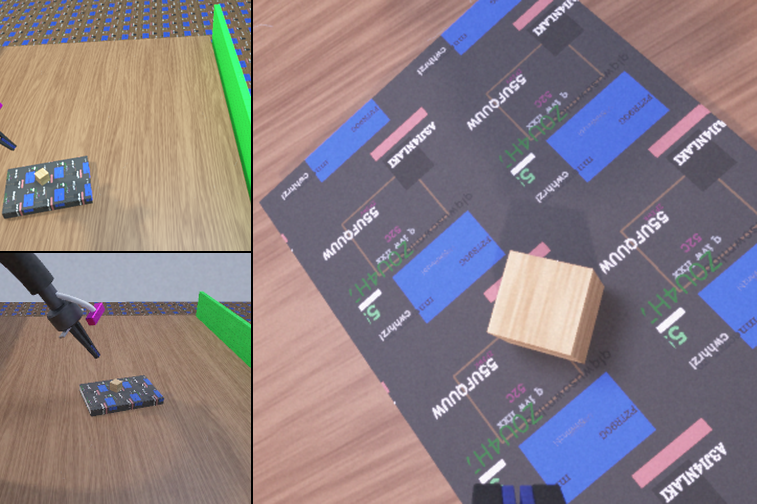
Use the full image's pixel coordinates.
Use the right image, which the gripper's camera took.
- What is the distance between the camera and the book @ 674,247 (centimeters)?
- about 22.7cm
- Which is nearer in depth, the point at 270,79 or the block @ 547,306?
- the block @ 547,306
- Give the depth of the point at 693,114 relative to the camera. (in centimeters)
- about 23.7cm
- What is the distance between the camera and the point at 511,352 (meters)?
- about 0.233m
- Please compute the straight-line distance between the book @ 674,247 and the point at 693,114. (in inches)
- about 1.9in
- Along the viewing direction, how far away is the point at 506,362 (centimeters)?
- about 23.2cm
